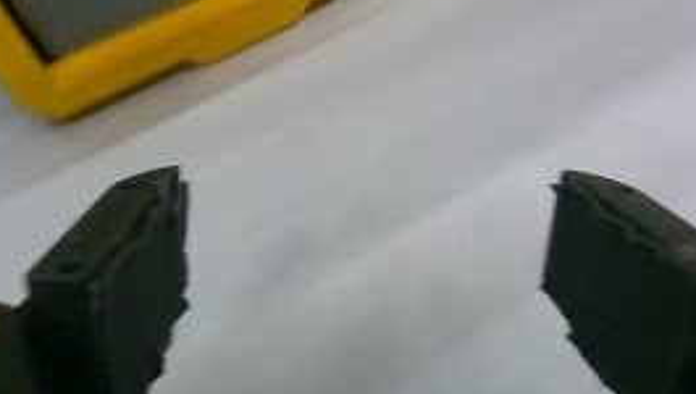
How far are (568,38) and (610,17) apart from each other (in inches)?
0.93

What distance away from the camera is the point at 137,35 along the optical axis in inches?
9.18

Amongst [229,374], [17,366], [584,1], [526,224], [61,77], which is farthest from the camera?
[584,1]

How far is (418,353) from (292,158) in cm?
8.9

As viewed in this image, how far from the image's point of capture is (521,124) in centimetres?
22.4

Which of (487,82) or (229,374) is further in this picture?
(487,82)

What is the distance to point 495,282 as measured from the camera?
18.9cm

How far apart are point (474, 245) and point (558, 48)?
0.104m

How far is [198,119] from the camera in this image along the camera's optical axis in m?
0.239

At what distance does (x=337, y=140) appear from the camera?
227 mm

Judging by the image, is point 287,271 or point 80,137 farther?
point 80,137

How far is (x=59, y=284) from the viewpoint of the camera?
2.66 inches

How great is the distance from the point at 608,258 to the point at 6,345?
0.275ft

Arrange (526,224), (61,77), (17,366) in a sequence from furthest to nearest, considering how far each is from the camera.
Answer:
(61,77)
(526,224)
(17,366)

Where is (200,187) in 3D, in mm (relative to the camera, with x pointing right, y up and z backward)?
(-57, 4, -219)

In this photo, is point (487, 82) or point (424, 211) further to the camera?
point (487, 82)

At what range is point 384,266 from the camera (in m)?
0.194

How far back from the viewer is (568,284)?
0.101 metres

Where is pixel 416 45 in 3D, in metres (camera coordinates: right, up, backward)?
(0.030, 0.067, -0.254)

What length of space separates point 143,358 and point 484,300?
0.128m

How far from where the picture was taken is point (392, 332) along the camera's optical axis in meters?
0.182

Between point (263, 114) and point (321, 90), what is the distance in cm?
2.7

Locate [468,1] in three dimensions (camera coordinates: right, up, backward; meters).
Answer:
(0.056, 0.091, -0.267)
